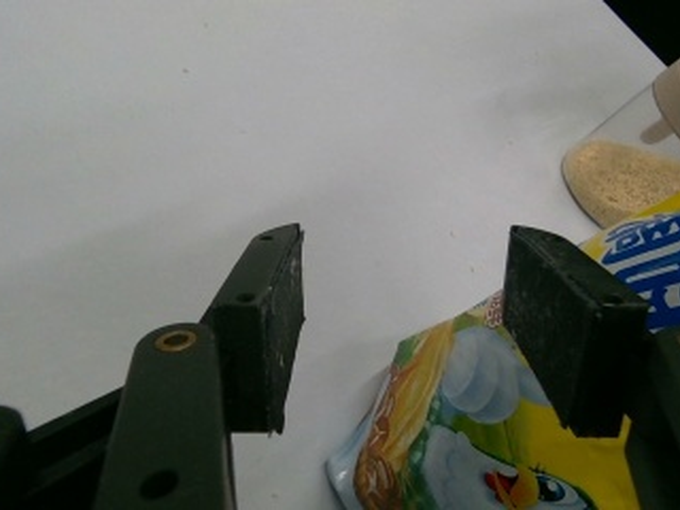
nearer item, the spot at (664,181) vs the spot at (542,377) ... The spot at (542,377)
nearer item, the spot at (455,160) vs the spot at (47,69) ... The spot at (47,69)
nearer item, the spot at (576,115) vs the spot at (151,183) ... The spot at (151,183)
